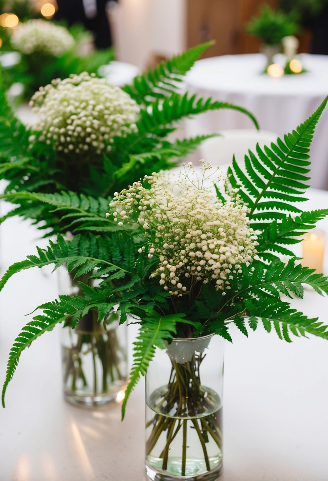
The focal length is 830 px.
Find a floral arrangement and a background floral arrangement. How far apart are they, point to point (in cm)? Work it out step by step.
Floral arrangement: pixel (187, 230), depth ~ 98.8 cm
Background floral arrangement: pixel (86, 116), depth ~ 126.0 cm
Gap in the image plane ~ 22.8 cm
Depth gap = 126.0 - 98.8 = 27.2 cm
Distance = sqrt(gap in the image plane**2 + depth gap**2) = sqrt(22.8**2 + 27.2**2) = 35.5 cm
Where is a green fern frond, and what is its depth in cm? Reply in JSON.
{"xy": [148, 346], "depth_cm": 94.9}
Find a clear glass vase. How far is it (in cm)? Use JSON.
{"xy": [93, 356], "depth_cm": 127.0}
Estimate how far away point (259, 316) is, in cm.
100.4
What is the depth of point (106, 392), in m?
1.276
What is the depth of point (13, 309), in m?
1.501
